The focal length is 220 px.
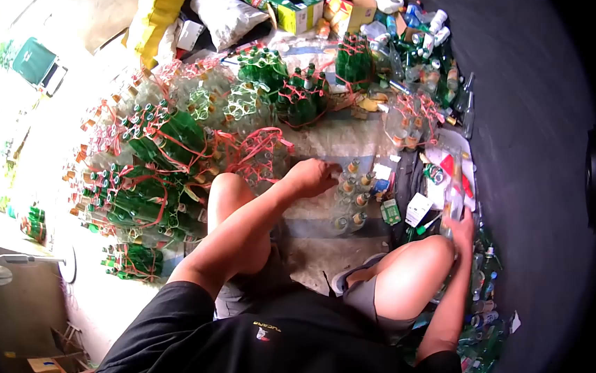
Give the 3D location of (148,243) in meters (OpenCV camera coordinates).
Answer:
(-0.660, 0.263, 0.767)

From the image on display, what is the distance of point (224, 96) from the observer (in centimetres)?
105.1

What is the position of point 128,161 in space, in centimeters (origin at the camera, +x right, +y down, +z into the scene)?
(-60.2, -8.7, 59.2)

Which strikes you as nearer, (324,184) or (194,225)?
(324,184)

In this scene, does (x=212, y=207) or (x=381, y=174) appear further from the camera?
(x=381, y=174)

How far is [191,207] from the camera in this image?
819mm

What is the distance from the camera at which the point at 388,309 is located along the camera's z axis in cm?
38.1

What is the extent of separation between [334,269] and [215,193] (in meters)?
0.623

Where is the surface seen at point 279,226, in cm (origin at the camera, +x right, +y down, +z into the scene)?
(-7.2, 16.2, 86.0)

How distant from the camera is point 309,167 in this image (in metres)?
0.464

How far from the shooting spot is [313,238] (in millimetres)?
906

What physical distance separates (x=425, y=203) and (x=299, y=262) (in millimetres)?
630

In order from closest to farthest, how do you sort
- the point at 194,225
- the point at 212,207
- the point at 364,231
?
the point at 212,207 < the point at 194,225 < the point at 364,231

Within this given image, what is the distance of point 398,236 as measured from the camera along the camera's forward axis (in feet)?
2.864

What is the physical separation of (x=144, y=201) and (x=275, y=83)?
0.800 m

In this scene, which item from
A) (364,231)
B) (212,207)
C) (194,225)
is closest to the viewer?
(212,207)

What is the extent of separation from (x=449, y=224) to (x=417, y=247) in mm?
192

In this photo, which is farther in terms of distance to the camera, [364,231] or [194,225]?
[364,231]

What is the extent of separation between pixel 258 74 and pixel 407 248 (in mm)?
963

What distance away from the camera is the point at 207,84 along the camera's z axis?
39.34 inches

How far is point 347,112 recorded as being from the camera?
1028mm

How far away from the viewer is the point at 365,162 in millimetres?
975

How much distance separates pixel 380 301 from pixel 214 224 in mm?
409
